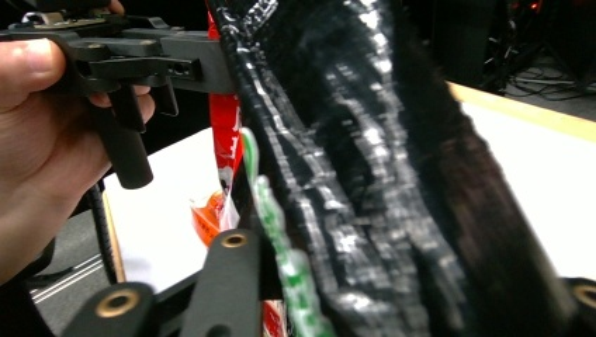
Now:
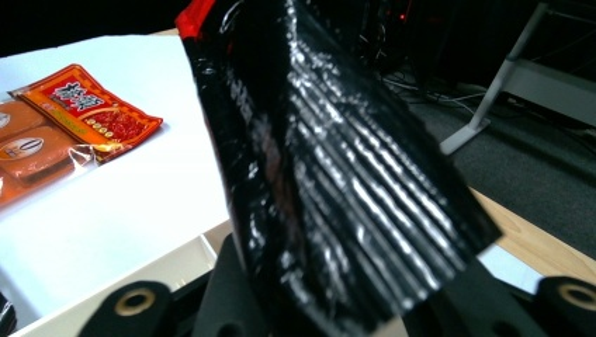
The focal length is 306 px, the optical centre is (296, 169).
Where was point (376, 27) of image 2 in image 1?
[505, 24]
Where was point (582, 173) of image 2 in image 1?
out of view
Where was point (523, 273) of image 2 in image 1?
out of view
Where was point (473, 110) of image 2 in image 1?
out of view
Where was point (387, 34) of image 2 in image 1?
[517, 29]
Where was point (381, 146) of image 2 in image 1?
moved
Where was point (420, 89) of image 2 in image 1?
[575, 81]
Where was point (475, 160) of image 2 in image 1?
out of view
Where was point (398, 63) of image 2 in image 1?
[532, 58]
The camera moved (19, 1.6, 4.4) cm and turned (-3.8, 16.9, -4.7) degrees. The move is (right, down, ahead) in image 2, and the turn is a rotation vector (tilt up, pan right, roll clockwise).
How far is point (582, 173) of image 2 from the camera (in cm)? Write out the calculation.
In image 1: out of view, so can't triangulate
Estimated depth: about 137.9 cm
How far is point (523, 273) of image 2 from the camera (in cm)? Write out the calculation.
In image 1: out of view, so can't triangulate
Estimated depth: about 26.2 cm
